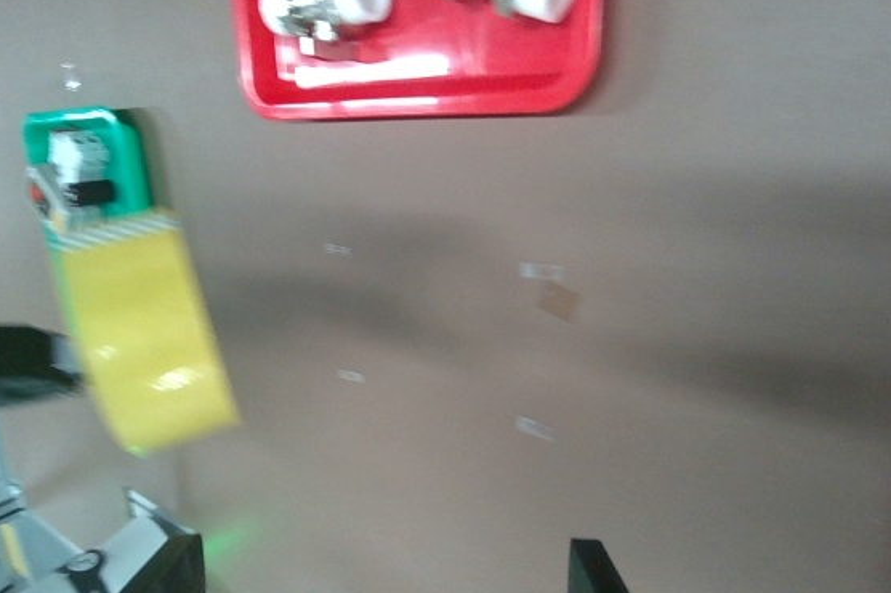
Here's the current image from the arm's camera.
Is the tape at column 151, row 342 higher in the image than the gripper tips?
Yes.
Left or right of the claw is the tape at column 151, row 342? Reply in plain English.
Looks like left.
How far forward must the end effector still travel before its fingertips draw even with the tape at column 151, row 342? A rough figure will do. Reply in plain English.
Approx. 149mm.
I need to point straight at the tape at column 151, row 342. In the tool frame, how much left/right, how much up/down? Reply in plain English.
Move the gripper 128mm left and 35mm up.
